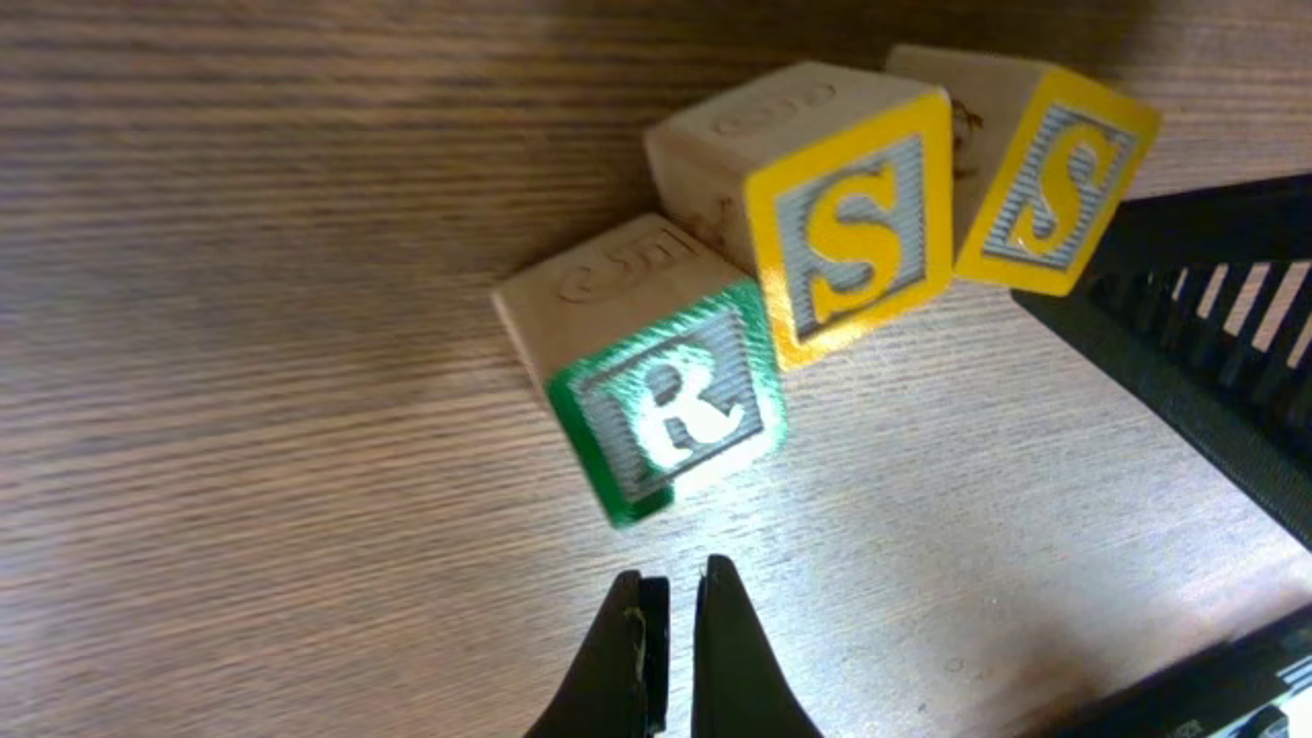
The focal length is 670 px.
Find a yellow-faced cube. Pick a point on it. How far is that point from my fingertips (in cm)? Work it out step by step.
Where the fingertips would meet: at (651, 606), depth ≈ 9.5 cm
Yellow-faced cube: at (1054, 134), depth ≈ 9.3 cm
Ahead = object depth - fingertip depth = 9.3 - 9.5 = -0.2 cm
Right of the fingertips ≈ 5.7 cm
Down from the fingertips ≈ -6.7 cm
Total distance = √(ahead² + right² + down²) = √((-0.2)² + 5.7² + (-6.7)²) = 8.8 cm
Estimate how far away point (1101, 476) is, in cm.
21.5
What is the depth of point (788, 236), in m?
0.083
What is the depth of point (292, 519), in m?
0.108
